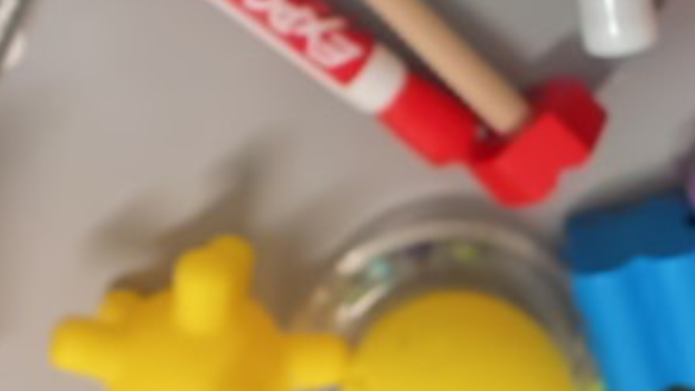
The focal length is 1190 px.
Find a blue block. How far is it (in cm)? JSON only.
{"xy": [646, 283], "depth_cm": 31.0}
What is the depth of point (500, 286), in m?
0.329
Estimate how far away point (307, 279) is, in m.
0.343
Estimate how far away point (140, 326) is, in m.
0.305
